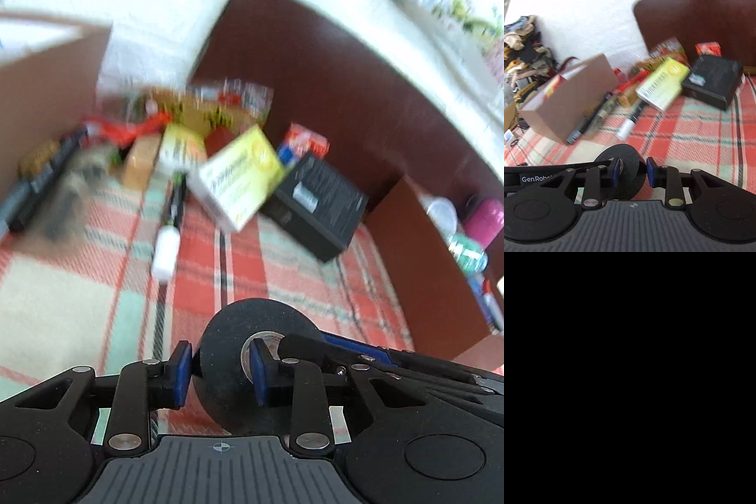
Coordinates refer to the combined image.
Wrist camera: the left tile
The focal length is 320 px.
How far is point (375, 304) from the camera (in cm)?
34.6
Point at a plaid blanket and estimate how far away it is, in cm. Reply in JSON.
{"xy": [34, 307], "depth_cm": 17.3}
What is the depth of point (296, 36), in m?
0.312
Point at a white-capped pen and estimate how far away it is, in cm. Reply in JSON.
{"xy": [169, 230], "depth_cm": 25.1}
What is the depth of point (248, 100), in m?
0.366
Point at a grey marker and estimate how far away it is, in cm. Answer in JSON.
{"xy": [8, 213], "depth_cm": 18.8}
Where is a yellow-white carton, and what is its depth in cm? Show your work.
Location: (240, 175)
Opposite edges: (218, 151), (260, 206)
Span in the image = sqrt((260 - 218)**2 + (206 - 151)**2) = 69 px
Actual span ~ 6.9 cm
Distance from the camera = focal length * actual span / span in the image = 320 * 6.9 / 69 = 32.0 cm
